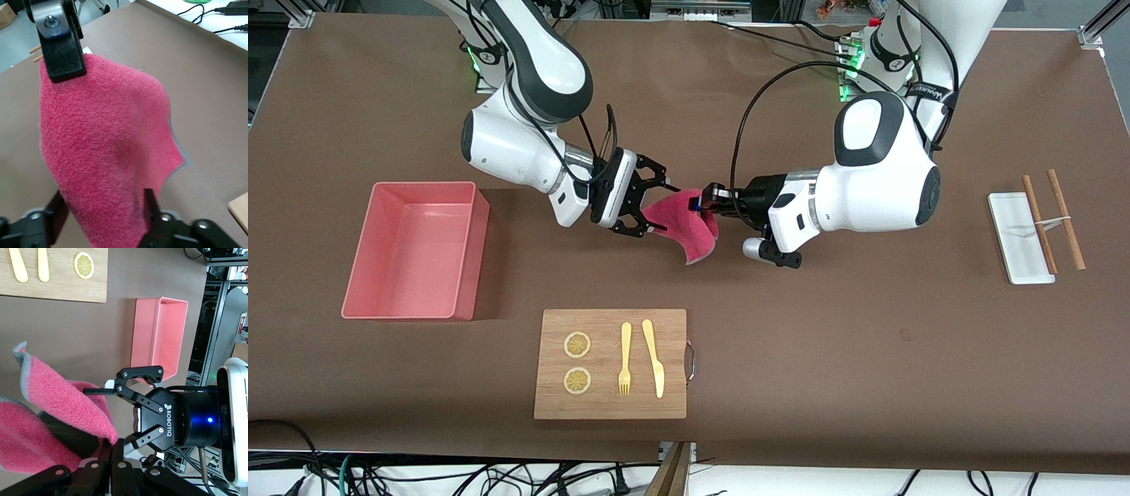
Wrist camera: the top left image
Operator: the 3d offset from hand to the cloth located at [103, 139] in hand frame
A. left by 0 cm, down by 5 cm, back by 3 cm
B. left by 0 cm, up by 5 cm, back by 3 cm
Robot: B.
